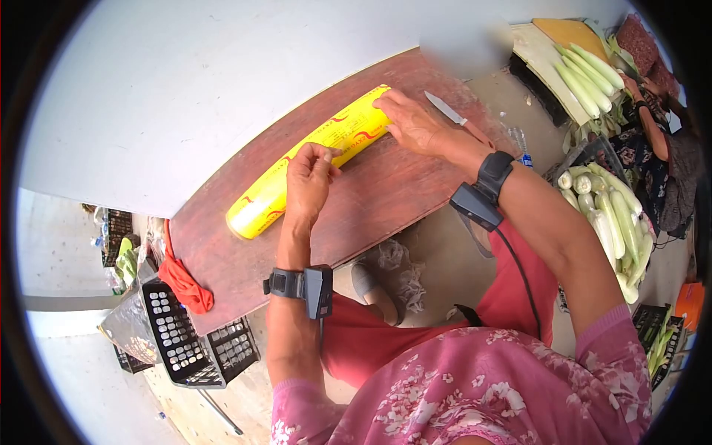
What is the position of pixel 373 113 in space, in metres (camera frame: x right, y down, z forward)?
(0.016, -0.213, 0.380)

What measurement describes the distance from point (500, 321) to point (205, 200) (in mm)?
773

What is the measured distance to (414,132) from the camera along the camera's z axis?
288 mm

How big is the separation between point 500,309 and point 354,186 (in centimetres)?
36.0

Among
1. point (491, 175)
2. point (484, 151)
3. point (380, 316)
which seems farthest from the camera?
point (380, 316)

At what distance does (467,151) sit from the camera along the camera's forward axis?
0.840 ft

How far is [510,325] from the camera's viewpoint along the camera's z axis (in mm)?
305

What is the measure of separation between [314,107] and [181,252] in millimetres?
596

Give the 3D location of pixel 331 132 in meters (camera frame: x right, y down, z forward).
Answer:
(-0.058, -0.173, 0.380)

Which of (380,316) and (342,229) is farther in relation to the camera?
(380,316)

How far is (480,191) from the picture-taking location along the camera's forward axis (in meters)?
0.254

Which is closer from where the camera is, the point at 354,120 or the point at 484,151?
the point at 484,151

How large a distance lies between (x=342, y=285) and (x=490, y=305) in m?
0.492

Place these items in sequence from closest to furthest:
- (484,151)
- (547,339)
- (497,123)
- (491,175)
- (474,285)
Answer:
(491,175) → (484,151) → (547,339) → (497,123) → (474,285)

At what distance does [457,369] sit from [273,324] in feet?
0.795

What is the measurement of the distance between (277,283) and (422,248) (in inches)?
20.02

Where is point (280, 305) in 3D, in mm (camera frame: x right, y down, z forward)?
(-112, 102, 278)

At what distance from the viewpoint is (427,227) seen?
0.695 m

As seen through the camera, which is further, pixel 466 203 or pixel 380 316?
pixel 380 316

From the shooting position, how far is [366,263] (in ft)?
2.319

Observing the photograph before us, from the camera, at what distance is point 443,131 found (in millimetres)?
278

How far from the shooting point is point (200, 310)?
483 mm

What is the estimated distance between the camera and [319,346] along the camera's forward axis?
0.989 ft
